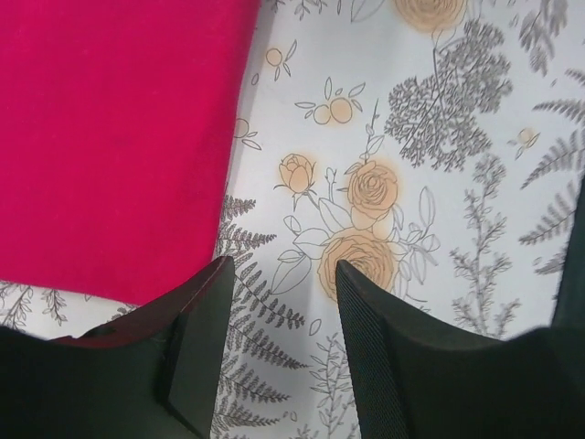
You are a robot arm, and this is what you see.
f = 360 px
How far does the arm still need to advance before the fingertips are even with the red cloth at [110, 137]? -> About 46 mm.
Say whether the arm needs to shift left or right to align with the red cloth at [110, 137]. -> Left.
